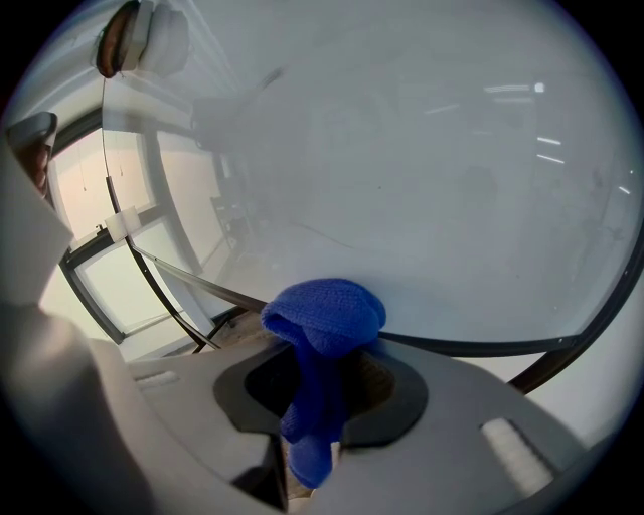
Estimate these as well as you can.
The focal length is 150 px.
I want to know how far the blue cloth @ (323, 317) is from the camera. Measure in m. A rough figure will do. Estimated at 0.08 meters.
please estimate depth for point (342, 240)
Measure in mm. Approximately 83 millimeters.
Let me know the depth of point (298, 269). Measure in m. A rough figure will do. Roughly 0.10 meters from the viewpoint.
